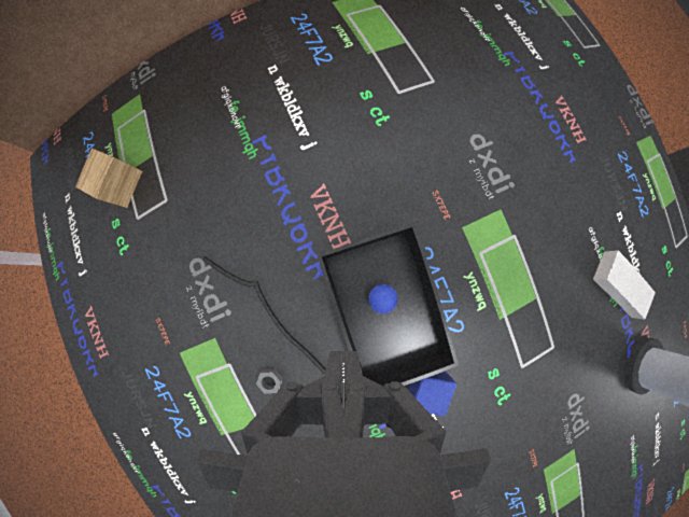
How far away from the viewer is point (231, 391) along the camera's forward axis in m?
0.355

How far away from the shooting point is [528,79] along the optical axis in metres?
0.362

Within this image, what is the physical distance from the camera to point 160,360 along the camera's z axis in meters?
0.359

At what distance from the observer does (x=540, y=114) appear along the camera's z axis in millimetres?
359

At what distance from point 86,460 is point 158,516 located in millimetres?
1820

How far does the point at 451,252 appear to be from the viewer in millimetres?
355

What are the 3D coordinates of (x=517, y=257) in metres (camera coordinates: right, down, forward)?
(0.208, -0.001, 0.353)

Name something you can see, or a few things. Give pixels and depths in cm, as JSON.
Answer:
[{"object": "ball", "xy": [383, 298], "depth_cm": 32.2}, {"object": "nut", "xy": [265, 386], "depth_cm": 34.8}, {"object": "block", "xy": [434, 392], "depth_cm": 31.0}, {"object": "box", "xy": [624, 284], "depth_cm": 31.6}, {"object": "bin", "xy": [399, 332], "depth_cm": 35.0}]

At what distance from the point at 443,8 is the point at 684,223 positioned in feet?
1.816

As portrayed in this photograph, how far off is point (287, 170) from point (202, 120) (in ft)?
0.472

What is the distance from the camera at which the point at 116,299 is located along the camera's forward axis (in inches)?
14.35

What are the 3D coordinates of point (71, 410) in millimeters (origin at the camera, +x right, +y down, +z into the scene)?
(-1641, 916, 1303)

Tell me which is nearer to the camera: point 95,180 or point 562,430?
point 95,180

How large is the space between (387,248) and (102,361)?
42.8cm

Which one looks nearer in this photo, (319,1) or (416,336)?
(416,336)

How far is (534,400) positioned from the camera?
0.344 m

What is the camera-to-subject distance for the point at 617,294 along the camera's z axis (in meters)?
0.326
